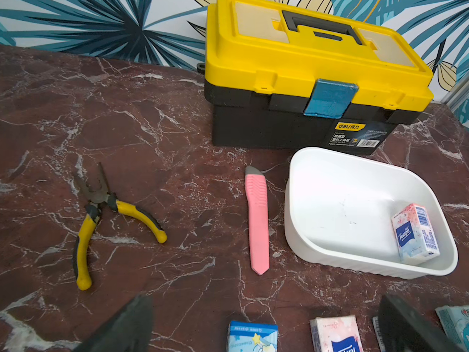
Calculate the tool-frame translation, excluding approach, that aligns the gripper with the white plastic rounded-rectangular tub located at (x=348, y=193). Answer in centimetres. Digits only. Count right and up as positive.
[15.0, -14.1]

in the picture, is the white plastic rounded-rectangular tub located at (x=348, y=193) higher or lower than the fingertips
higher

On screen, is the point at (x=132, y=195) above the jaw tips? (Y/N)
Y

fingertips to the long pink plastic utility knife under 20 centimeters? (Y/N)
N

